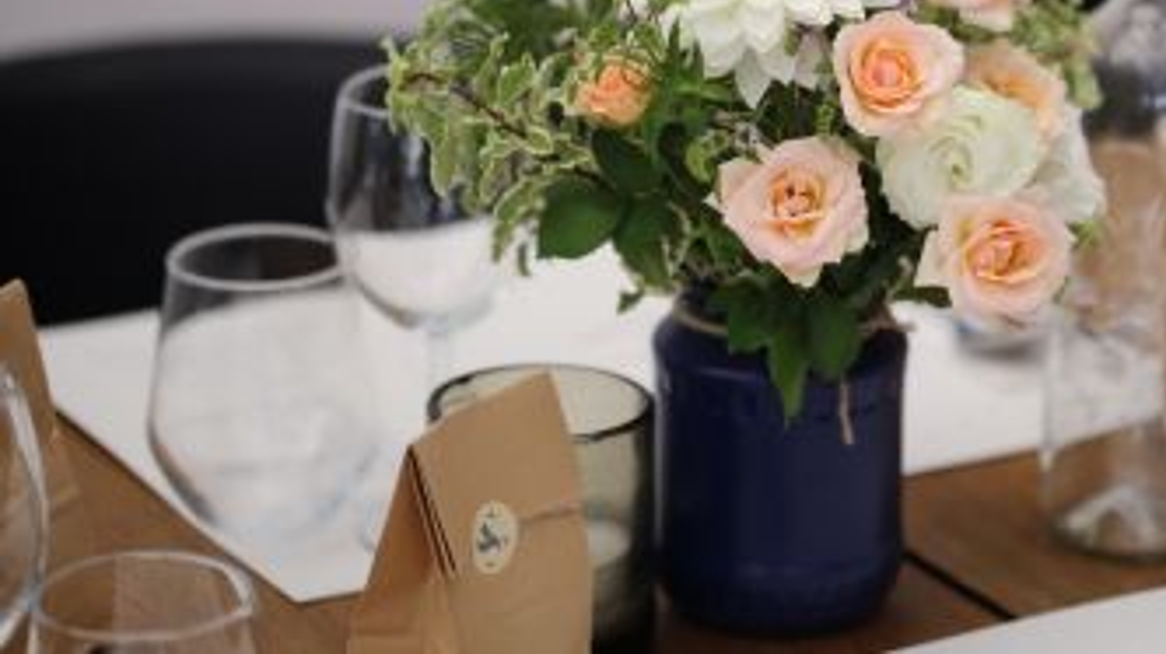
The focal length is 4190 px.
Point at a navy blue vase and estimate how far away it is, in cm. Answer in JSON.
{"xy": [775, 487], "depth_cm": 158.5}
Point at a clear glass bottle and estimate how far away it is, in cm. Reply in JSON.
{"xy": [1157, 222], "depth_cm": 171.9}
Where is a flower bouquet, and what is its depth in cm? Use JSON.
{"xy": [754, 141], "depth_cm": 150.7}
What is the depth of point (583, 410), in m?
1.600
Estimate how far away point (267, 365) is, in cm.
167.3
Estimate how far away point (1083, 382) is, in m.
1.724
